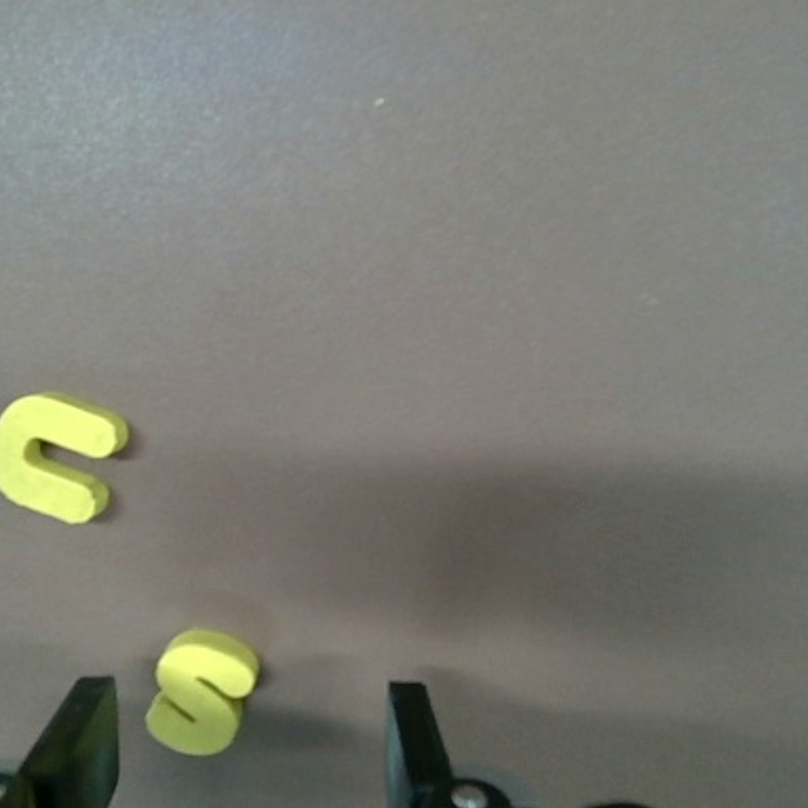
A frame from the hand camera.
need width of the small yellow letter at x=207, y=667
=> Around 1.9 cm
